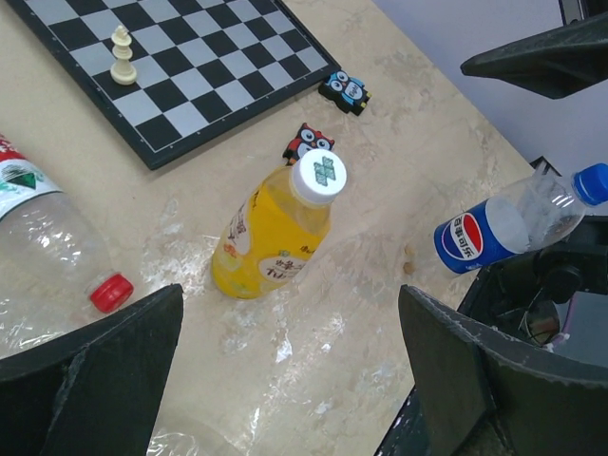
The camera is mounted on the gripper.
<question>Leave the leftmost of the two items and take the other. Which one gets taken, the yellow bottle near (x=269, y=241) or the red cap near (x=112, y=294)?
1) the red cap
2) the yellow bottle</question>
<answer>2) the yellow bottle</answer>
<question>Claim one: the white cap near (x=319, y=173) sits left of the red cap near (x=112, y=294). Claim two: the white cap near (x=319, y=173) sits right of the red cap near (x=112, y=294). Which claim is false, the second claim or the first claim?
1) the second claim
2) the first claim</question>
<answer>2) the first claim</answer>
